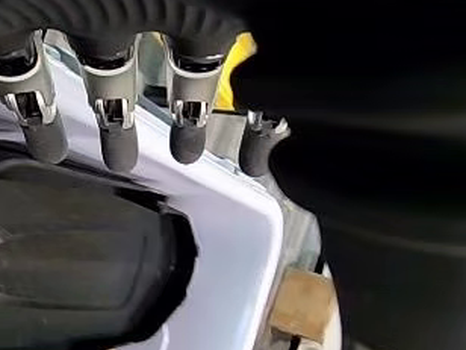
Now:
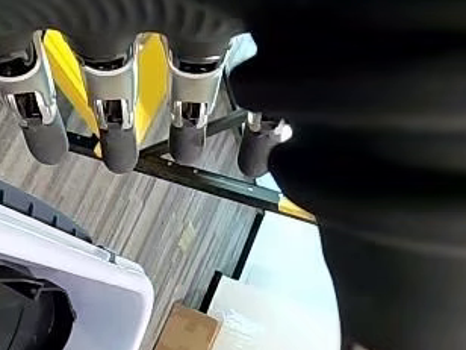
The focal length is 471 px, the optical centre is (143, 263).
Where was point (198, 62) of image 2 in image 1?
on the gripper
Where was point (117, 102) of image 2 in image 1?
on the gripper
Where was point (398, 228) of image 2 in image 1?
on the gripper
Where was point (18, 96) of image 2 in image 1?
on the gripper
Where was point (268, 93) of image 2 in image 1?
on the gripper
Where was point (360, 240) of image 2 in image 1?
on the gripper
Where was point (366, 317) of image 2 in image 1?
on the gripper
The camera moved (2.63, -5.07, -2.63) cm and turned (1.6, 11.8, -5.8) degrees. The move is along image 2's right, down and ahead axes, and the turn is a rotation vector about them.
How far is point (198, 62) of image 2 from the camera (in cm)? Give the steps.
Match in image 1: it moves with the camera, so can't triangulate
Depth ≈ 12.2 cm
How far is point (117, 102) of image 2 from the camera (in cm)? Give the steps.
Match in image 1: it moves with the camera, so can't triangulate
Depth ≈ 15.6 cm
